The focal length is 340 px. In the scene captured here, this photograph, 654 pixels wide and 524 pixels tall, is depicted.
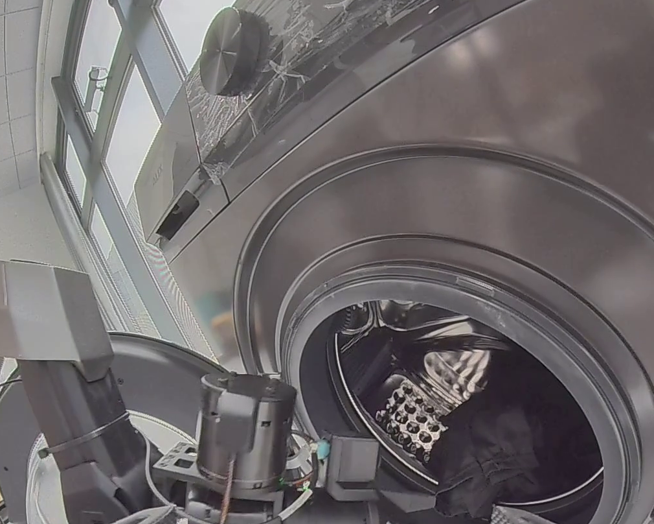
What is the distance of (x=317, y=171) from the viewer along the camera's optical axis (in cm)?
20.9

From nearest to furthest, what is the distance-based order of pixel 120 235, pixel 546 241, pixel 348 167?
pixel 546 241 < pixel 348 167 < pixel 120 235

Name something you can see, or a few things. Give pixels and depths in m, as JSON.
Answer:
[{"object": "garment", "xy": [505, 442], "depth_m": 0.325}]

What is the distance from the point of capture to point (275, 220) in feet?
0.832

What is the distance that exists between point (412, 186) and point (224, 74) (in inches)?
5.56

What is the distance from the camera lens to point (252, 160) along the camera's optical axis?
0.238 meters

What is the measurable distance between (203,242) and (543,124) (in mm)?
298

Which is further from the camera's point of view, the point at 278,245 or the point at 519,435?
the point at 519,435

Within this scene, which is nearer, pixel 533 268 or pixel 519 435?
pixel 533 268

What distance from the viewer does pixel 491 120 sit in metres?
0.137

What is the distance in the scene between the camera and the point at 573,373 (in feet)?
0.480

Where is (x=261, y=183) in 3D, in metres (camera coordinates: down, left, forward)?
(-0.057, 0.047, 0.243)

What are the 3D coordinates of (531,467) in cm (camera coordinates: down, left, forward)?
(21.1, -22.6, 28.3)

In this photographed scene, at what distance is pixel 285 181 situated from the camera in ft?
0.751

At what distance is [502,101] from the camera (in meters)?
0.131

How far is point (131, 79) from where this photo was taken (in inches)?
65.65

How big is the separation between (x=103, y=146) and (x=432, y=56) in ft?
8.920

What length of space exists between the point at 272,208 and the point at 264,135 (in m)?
0.052
